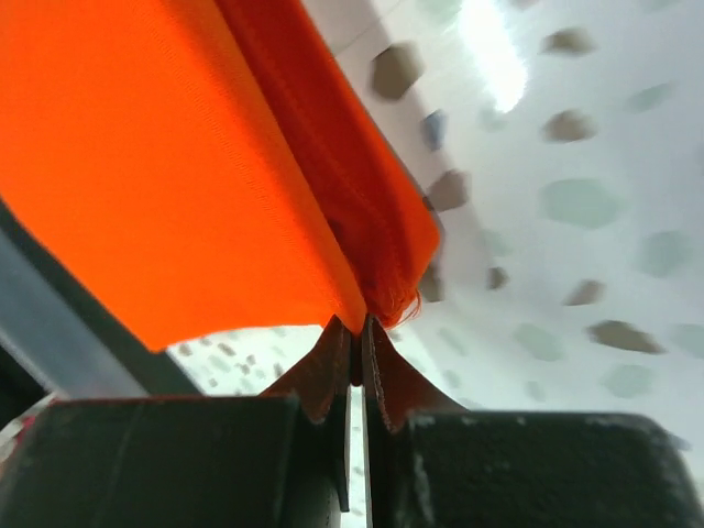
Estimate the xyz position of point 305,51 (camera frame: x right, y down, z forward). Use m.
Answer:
(-0.017, -0.067, 0.131)

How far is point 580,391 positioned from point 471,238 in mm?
73

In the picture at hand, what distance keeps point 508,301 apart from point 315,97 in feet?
0.316

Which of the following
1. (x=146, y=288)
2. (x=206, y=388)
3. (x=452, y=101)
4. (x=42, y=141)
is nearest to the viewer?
(x=452, y=101)

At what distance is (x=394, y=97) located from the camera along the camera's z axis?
0.132 m

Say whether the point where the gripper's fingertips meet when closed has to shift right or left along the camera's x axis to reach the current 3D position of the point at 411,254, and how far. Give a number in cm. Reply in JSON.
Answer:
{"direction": "right", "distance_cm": 1.9}

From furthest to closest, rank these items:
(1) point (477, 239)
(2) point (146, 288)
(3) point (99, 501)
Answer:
(2) point (146, 288), (1) point (477, 239), (3) point (99, 501)

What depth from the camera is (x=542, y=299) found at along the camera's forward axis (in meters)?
0.147

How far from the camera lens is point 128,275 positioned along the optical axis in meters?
0.221

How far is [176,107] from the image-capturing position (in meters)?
0.148

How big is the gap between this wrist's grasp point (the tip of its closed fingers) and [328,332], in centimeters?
2.9

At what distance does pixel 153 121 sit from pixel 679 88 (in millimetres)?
160

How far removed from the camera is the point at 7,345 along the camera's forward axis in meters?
0.708

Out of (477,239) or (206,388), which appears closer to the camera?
(477,239)

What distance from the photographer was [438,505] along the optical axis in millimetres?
29

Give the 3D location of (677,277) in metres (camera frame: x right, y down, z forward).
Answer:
(0.089, 0.002, 0.120)

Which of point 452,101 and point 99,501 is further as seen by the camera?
point 452,101

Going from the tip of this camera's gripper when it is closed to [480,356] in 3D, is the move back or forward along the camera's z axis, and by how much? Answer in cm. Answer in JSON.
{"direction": "forward", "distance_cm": 2.9}

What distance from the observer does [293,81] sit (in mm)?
137

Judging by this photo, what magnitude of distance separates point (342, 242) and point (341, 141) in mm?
35

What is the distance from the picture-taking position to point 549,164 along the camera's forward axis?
12.0 cm

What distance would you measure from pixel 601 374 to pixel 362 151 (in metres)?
0.114

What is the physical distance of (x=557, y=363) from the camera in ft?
0.523

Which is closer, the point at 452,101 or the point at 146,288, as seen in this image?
the point at 452,101

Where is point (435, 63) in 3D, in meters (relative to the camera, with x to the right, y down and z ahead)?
(0.021, -0.058, 0.120)

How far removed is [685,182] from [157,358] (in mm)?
389

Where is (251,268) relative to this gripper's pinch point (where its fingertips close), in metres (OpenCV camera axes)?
(-0.045, -0.019, 0.034)
